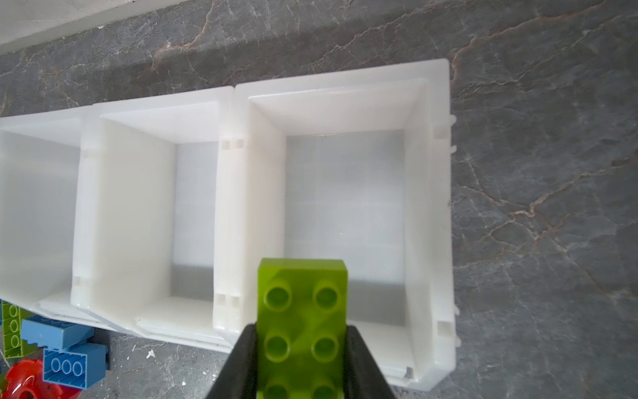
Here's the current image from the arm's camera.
Input: How far do you reckon the spot at pixel <30, 250> is from the spot at pixel <374, 389> (m)?
Output: 0.320
Input: What distance separates the spot at pixel <30, 250> from the camera (m)?
Output: 0.213
Input: Less than 0.1 m between the lens and the spot at pixel <127, 244>? Write 1 for yes and 0 for no.
Output: 0
Input: Which of these is closer to the viewer: the spot at pixel <469, 129> or the spot at pixel <180, 268>?
Output: spot at pixel <469, 129>
